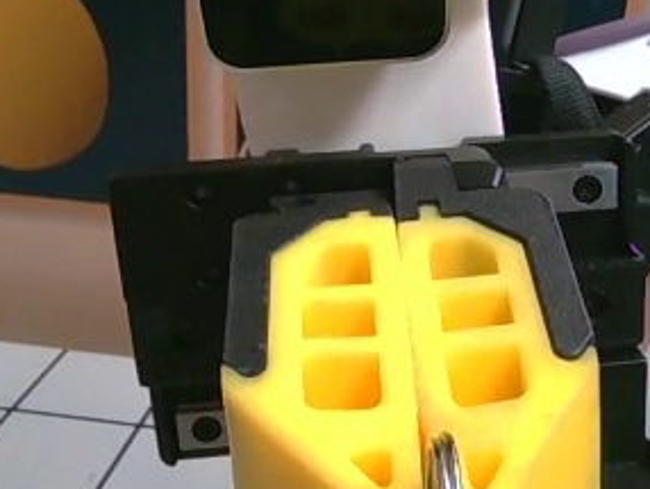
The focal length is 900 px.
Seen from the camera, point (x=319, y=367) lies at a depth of 119 millimetres.
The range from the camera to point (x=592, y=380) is 114 millimetres.
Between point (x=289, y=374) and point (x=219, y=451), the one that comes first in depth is point (x=289, y=374).
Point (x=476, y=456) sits 105 millimetres from the camera.
